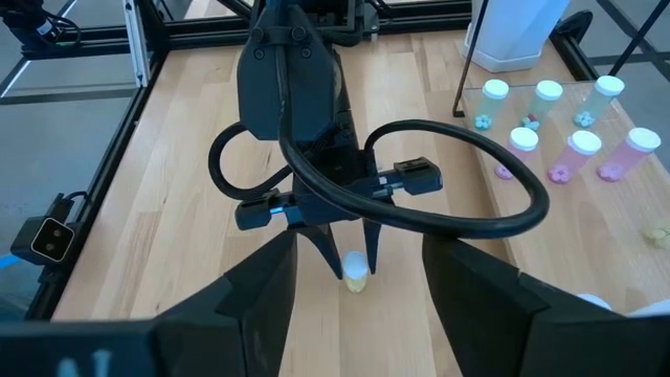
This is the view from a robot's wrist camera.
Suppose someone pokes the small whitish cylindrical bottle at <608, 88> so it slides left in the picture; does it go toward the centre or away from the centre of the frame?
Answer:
toward the centre
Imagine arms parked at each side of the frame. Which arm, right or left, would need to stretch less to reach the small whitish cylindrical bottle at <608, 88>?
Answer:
right
